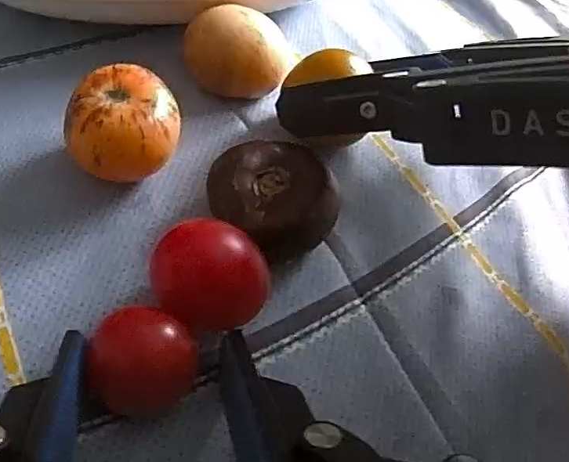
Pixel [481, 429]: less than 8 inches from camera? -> Yes.
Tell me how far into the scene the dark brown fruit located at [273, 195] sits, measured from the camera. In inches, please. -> The depth of the dark brown fruit located at [273, 195] is 5.7 inches.
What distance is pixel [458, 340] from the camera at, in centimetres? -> Relative to the camera, pixel [458, 340] sits at a depth of 14.8 centimetres.
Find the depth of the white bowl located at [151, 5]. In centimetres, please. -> Looking through the camera, the white bowl located at [151, 5] is about 18.5 centimetres away.
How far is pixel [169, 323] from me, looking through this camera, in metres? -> The camera sees pixel [169, 323] at a depth of 0.111 metres.
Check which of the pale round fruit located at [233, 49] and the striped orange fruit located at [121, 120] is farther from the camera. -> Looking at the pale round fruit located at [233, 49] and the striped orange fruit located at [121, 120], the one further back is the pale round fruit.
